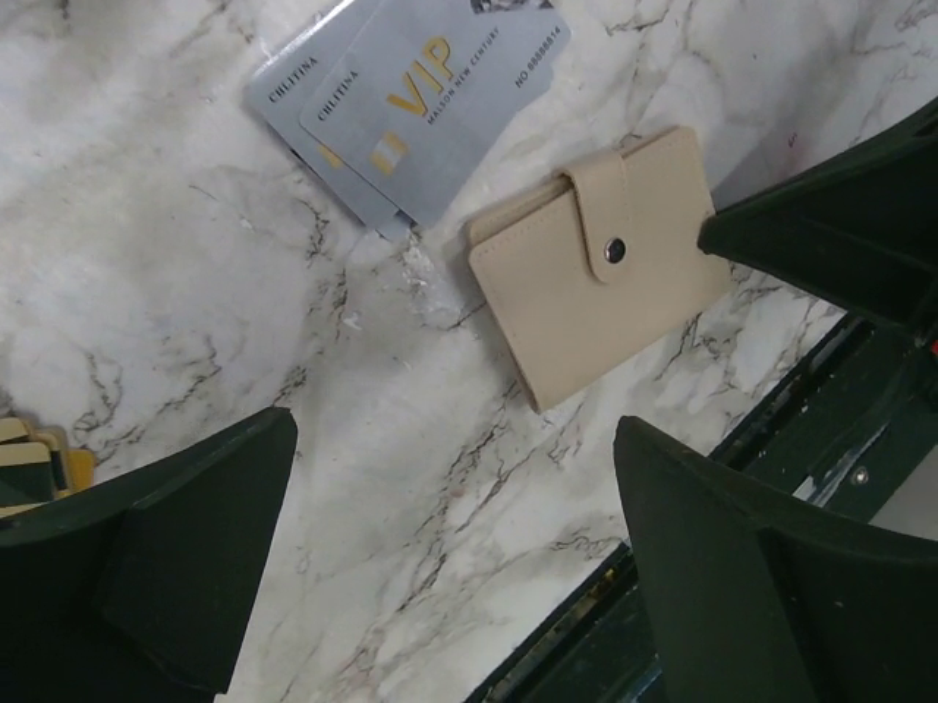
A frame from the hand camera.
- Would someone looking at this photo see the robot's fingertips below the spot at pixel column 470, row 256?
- Yes.
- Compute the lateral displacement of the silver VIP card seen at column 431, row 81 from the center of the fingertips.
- Left by 7 millimetres.
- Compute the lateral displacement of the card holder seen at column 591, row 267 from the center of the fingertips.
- Right by 50 millimetres.
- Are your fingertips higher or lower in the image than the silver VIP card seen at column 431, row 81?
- Lower.
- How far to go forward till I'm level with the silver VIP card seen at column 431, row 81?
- 101 millimetres.
